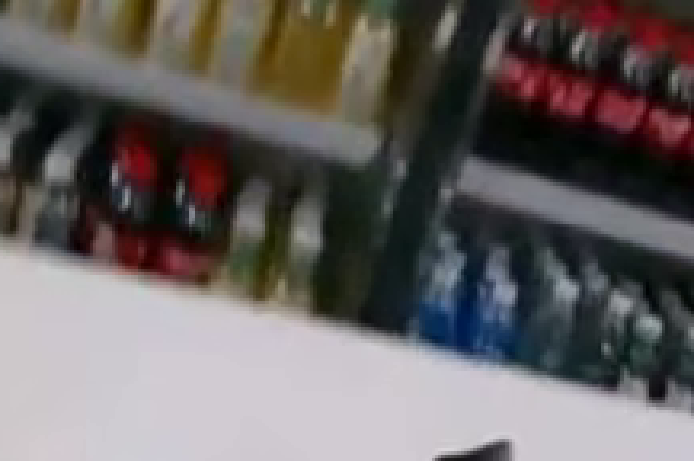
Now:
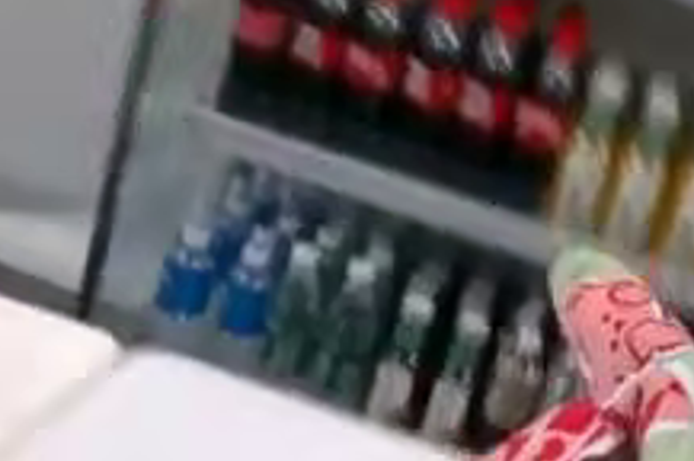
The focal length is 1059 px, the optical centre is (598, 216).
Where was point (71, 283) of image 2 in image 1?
out of view
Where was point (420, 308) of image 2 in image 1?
out of view
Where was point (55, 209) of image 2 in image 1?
out of view
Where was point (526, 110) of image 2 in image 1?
out of view
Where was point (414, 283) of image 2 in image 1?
out of view
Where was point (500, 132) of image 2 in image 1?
out of view
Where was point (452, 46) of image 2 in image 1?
out of view
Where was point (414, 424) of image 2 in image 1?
out of view
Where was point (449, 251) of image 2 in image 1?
out of view
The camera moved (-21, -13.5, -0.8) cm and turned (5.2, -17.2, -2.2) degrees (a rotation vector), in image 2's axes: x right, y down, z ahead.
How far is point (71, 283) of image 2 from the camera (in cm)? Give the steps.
Match in image 1: out of view, so can't triangulate
Depth by eye ≈ 189.9 cm
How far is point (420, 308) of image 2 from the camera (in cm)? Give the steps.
Match in image 1: out of view, so can't triangulate
Depth by eye ≈ 134.0 cm
